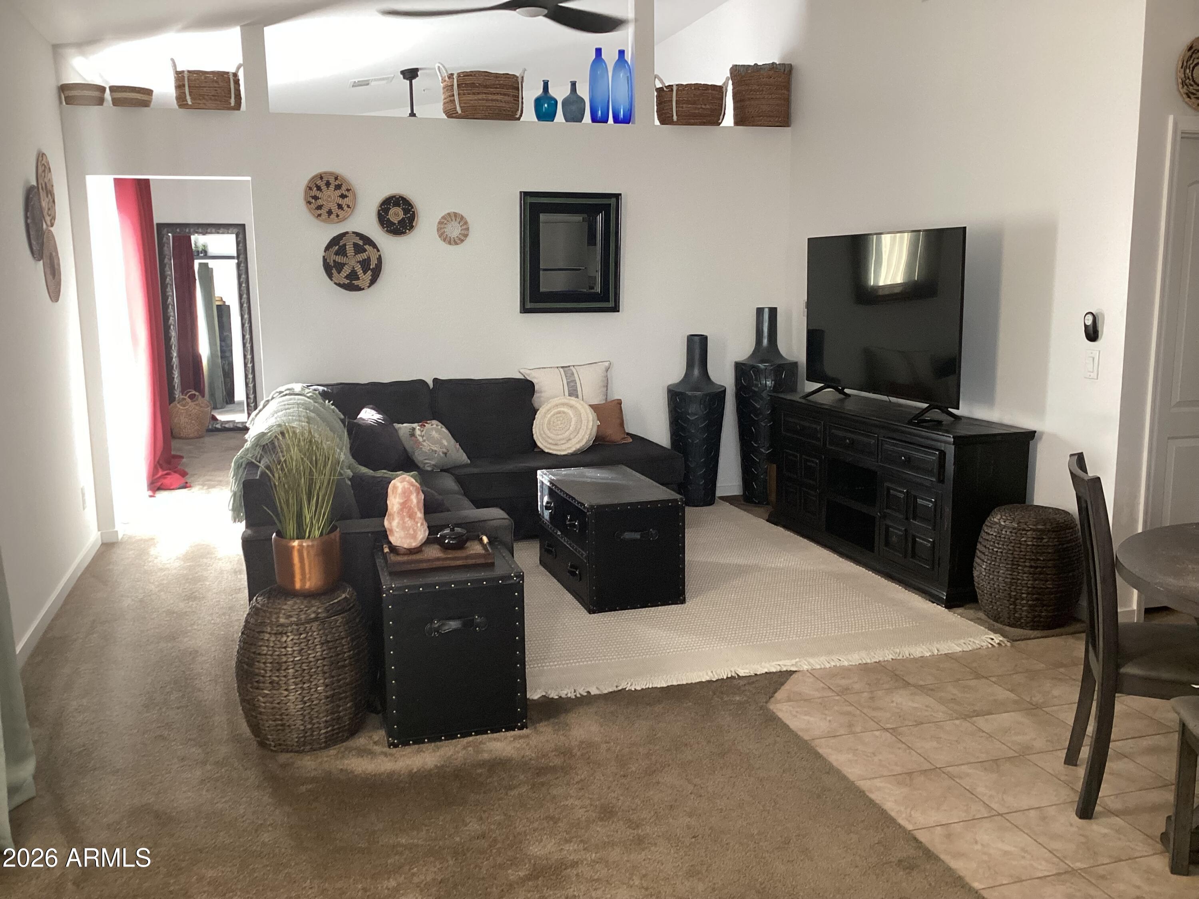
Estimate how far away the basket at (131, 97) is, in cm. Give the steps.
Edges: (110, 96), (152, 97)
Physical size ≈ 23.8 cm
Size in the image = √((152 − 110)² + (97 − 96)²) = 42 px
Focal length ≈ 1070 px
Depth = focal length × physical size ÷ size in the image = 1070 × 23.8 ÷ 42 = 606.3 cm
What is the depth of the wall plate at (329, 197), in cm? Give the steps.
Edges: (303, 197), (355, 197)
Physical size ≈ 30.8 cm
Size in the image = 355 − 303 = 52 px
Depth = focal length × physical size ÷ size in the image = 1070 × 30.8 ÷ 52 = 633.8 cm
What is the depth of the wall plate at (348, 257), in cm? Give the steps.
Edges: (351, 231), (351, 291)
Physical size ≈ 35.8 cm
Size in the image = 291 − 231 = 60 px
Depth = focal length × physical size ÷ size in the image = 1070 × 35.8 ÷ 60 = 638.4 cm
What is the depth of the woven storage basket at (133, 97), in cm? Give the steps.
Edges: (110, 96), (152, 96)
Physical size ≈ 23.7 cm
Size in the image = 152 − 110 = 42 px
Depth = focal length × physical size ÷ size in the image = 1070 × 23.7 ÷ 42 = 603.8 cm
